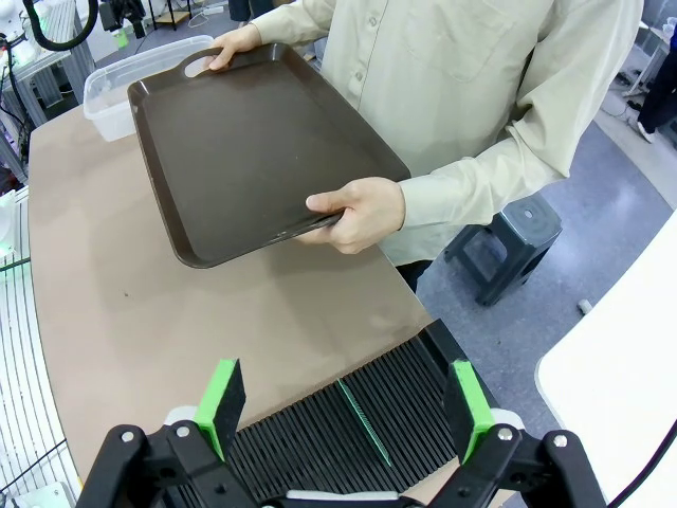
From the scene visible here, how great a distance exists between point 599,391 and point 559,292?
4.045 ft

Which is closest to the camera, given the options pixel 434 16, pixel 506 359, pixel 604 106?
pixel 434 16

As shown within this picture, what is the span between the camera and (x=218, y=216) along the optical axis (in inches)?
16.76

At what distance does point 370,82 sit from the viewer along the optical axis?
0.515 meters

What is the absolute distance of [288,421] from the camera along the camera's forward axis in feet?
1.537

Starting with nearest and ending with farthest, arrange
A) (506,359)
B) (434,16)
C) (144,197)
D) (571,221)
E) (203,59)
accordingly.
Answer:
(434,16) < (203,59) < (144,197) < (506,359) < (571,221)

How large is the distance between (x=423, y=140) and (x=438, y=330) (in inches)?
10.75

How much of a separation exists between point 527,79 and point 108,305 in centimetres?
70.3

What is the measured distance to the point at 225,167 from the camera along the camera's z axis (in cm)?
46.4

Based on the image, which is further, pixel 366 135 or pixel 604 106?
pixel 604 106

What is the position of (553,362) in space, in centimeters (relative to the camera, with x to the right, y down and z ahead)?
(36.4, 16.9, 55.6)

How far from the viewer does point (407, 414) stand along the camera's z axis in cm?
48.4

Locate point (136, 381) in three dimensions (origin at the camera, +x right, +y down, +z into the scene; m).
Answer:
(-0.298, 0.175, 0.487)

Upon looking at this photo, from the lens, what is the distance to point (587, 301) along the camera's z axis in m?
1.552

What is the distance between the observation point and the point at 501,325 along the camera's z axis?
1504mm

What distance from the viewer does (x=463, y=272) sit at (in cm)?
161.6

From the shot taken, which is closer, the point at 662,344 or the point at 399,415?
the point at 399,415

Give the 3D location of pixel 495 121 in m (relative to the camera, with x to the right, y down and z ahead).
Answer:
(0.216, -0.195, 0.466)

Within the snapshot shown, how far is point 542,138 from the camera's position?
42.1cm

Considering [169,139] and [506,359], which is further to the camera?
[506,359]

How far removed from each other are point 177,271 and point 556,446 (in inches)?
23.28

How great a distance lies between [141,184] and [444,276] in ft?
4.202

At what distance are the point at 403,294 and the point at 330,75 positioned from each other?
0.383 m
